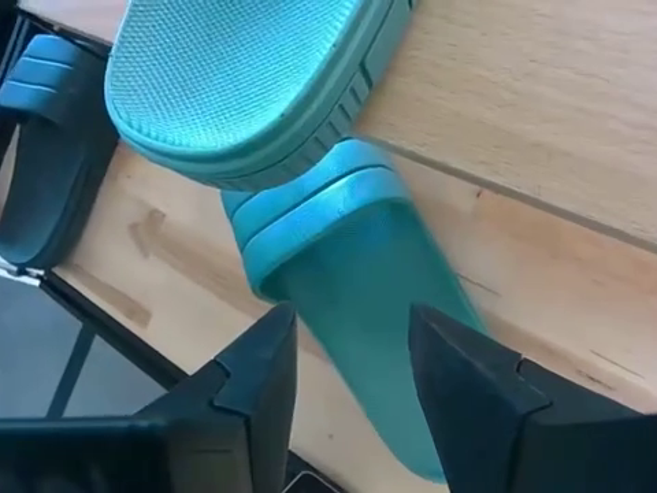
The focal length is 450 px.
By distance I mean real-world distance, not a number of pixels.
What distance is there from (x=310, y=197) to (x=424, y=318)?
0.14 m

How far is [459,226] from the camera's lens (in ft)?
0.85

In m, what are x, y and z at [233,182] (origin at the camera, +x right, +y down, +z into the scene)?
(-0.027, -0.018, 0.124)

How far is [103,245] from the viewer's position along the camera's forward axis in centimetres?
36.6

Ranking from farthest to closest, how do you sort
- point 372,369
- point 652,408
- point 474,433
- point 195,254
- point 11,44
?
point 11,44 → point 195,254 → point 372,369 → point 652,408 → point 474,433

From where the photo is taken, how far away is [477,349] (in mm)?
79

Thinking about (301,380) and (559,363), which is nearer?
(559,363)

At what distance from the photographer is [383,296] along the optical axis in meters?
0.27

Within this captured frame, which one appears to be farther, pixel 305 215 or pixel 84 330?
pixel 84 330

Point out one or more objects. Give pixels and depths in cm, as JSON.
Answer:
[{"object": "teal slide", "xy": [356, 296], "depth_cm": 27.7}]

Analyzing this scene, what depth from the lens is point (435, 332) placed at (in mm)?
87

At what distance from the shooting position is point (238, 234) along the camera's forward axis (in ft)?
0.81

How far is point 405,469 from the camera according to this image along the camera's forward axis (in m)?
0.26

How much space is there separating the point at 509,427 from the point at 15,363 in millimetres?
1924

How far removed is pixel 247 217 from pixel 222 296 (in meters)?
0.10

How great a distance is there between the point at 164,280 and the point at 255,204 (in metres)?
0.14

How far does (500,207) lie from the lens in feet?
0.83

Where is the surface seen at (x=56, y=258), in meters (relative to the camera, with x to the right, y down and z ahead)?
(-0.230, 0.010, 0.371)
